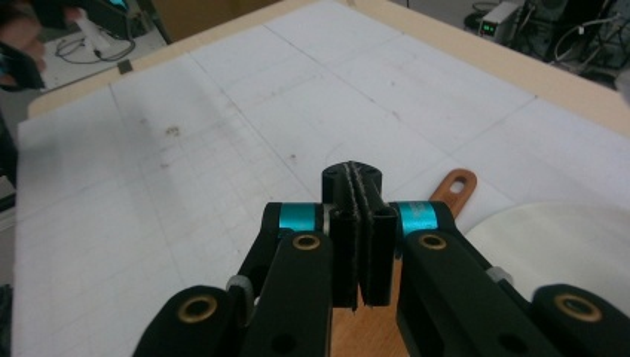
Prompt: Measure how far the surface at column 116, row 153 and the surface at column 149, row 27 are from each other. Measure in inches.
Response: 78.6 inches.

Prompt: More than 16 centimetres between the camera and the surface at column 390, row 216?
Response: Nope.

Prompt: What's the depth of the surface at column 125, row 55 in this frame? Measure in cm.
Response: 177.4 centimetres.

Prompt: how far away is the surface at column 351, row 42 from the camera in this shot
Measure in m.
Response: 0.459 metres.

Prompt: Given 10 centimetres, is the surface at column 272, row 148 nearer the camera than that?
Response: Nope.

